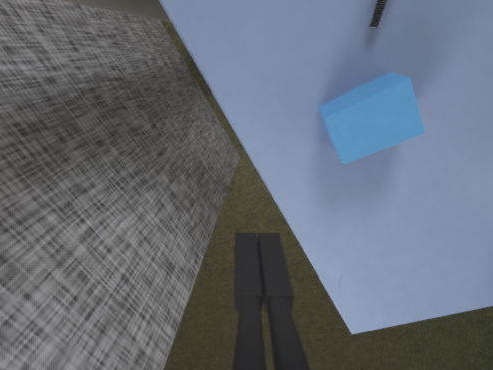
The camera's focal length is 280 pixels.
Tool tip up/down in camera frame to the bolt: up
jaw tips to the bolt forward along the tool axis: 0.071 m
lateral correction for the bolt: right
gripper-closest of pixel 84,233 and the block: the block
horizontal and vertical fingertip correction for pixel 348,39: 0.054 m to the right; 0.084 m up
